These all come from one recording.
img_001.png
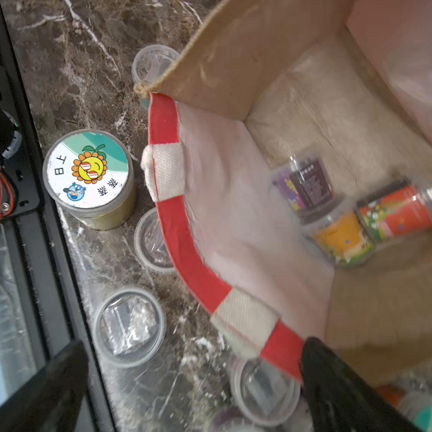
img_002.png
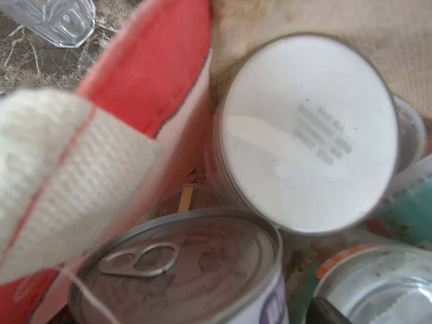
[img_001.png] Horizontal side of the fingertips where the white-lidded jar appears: left
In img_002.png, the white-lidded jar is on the right.
